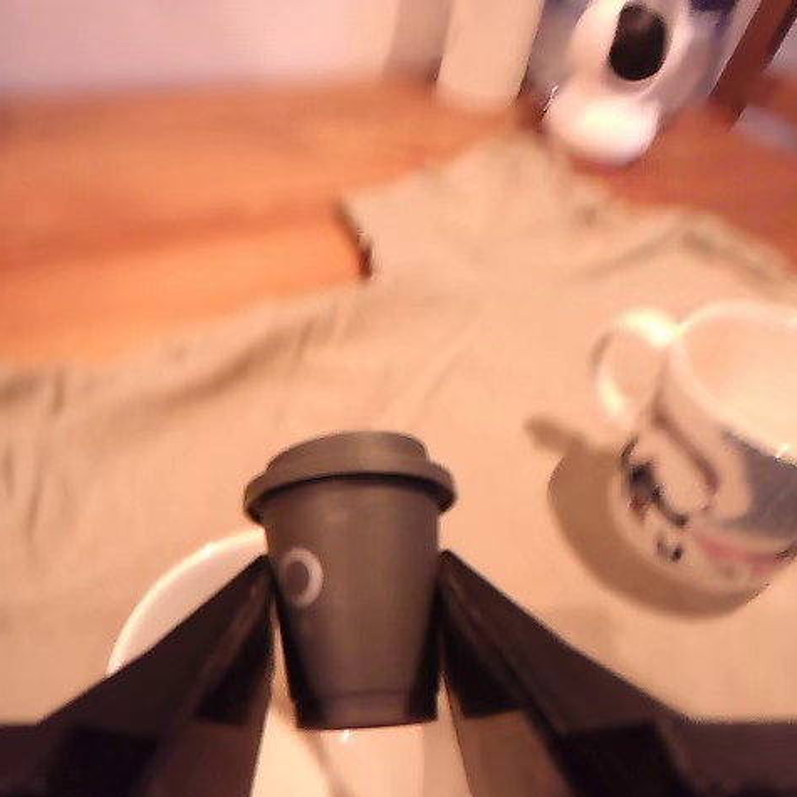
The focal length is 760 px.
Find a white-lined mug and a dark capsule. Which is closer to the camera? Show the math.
White-lined mug: pixel (724, 453), depth ≈ 24.4 cm
Dark capsule: pixel (351, 579), depth ≈ 11.1 cm
Depths: 11.1 < 24.4
Closer: dark capsule
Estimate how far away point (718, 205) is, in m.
0.542
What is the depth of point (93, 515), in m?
0.275
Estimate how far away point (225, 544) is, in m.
0.182
